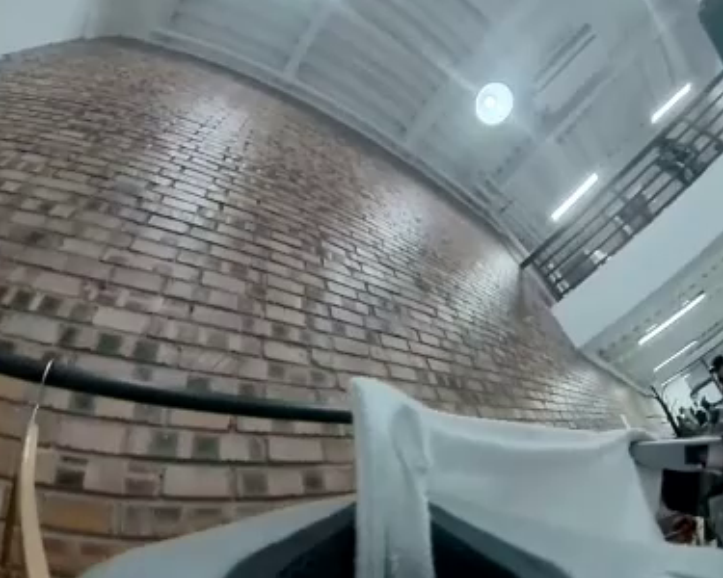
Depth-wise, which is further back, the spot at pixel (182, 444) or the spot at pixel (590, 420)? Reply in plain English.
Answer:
My answer is the spot at pixel (590, 420).
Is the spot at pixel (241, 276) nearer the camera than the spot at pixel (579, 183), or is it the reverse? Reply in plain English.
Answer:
The spot at pixel (241, 276), it seems.
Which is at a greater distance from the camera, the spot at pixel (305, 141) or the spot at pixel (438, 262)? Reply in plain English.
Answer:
The spot at pixel (305, 141) is farther.
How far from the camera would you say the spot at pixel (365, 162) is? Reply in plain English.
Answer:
The camera is 2.63 m from the spot at pixel (365, 162).
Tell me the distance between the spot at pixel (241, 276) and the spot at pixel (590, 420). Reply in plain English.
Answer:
~2.30 m
